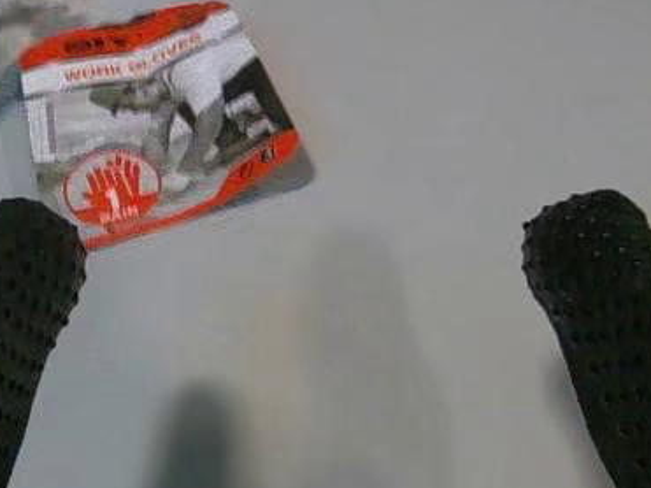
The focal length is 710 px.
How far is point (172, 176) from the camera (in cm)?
19.0
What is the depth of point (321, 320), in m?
0.156
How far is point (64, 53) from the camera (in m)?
0.225
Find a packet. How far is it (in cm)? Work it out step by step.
Pixel: (158, 120)
Opposite edges: (33, 155), (270, 83)
Size in the image = √((270 - 33)² + (155 - 83)²) = 248 px
Real size ≈ 7.0 cm
Depth = focal length · real size / size in the image = 710 · 7.0 / 248 = 20.0 cm
